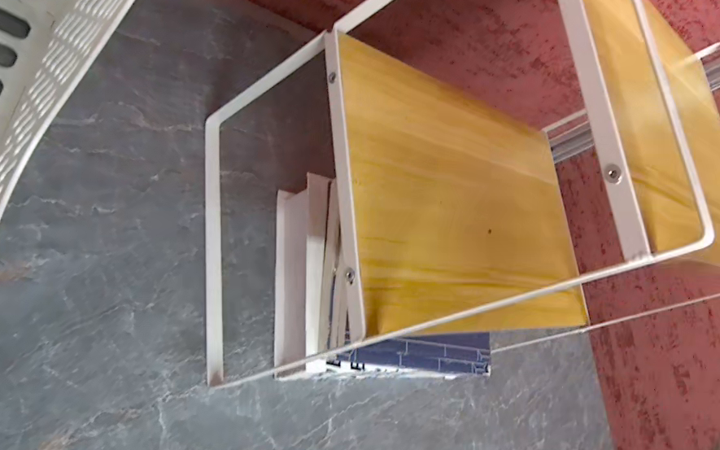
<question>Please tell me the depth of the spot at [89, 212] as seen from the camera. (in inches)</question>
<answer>16.6 in.</answer>
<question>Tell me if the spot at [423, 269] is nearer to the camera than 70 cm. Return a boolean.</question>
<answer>True</answer>
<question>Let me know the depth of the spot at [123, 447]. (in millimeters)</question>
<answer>396 mm.</answer>
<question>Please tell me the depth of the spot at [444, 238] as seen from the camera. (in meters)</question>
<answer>0.401 m.</answer>
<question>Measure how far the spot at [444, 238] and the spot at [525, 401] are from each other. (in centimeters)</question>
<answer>37.7 cm.</answer>
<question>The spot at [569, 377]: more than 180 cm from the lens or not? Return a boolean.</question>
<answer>False</answer>
